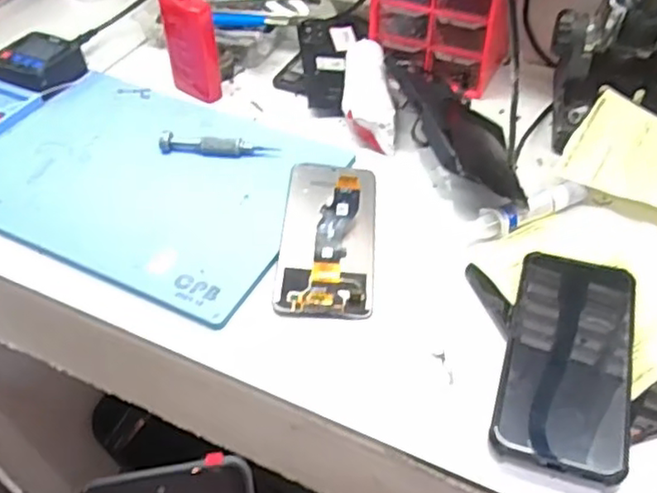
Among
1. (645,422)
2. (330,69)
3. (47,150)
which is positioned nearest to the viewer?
(645,422)

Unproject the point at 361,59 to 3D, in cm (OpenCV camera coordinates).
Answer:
(3.3, -18.8, 66.1)

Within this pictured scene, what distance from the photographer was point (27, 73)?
0.654 m

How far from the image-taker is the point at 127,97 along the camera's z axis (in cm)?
66.6

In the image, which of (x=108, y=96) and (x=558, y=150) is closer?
(x=558, y=150)

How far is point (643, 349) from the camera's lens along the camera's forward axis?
1.429 ft

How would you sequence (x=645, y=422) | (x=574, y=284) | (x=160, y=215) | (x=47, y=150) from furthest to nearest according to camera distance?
(x=47, y=150), (x=160, y=215), (x=574, y=284), (x=645, y=422)

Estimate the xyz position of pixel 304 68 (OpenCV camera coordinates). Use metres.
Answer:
(-0.025, -0.185, 0.685)

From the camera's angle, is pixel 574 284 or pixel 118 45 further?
pixel 118 45

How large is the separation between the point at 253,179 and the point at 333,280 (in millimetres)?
134

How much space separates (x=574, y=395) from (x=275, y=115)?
39.4 centimetres

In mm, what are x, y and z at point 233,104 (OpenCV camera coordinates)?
(-96, -144, 671)

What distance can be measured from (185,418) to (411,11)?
17.45 inches

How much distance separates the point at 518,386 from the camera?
0.413 m

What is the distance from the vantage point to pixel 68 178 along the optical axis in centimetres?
58.2

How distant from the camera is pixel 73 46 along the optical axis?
69.2 cm

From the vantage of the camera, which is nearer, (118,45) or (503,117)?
(503,117)

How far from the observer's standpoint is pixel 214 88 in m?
0.667

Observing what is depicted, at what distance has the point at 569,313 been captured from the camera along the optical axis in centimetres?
43.7

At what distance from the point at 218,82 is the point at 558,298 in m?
0.399

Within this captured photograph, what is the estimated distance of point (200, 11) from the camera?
2.039 ft

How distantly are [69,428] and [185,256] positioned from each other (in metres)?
0.608

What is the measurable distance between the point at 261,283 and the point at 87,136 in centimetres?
25.9
